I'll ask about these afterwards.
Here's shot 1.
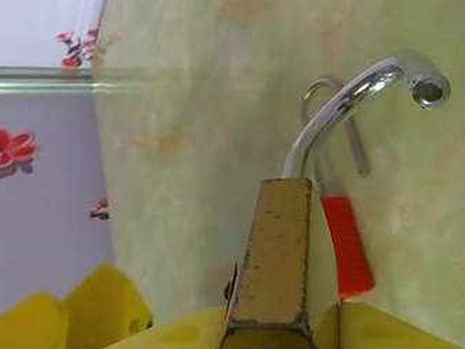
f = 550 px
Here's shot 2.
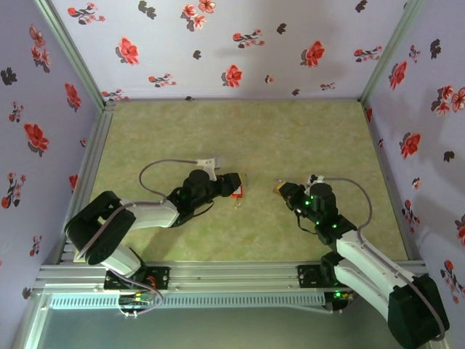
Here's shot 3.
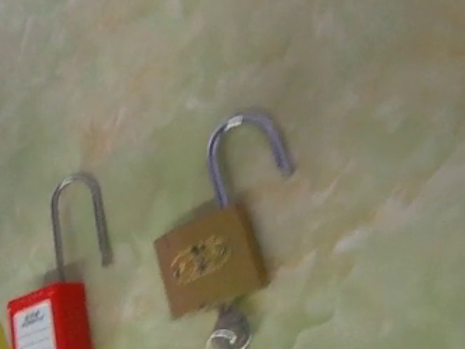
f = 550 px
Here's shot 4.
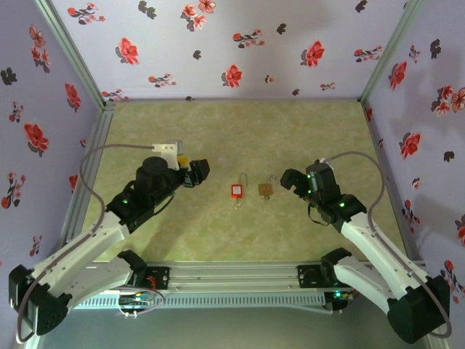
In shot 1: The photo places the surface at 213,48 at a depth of 40 cm.
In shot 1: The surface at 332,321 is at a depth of 8 cm.
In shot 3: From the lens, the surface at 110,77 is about 32 cm away.
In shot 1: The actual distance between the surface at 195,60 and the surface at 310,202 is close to 36 cm.
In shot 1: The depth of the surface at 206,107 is 43 cm.
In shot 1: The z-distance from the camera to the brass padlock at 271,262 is 8 cm.
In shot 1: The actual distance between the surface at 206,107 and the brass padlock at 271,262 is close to 35 cm.
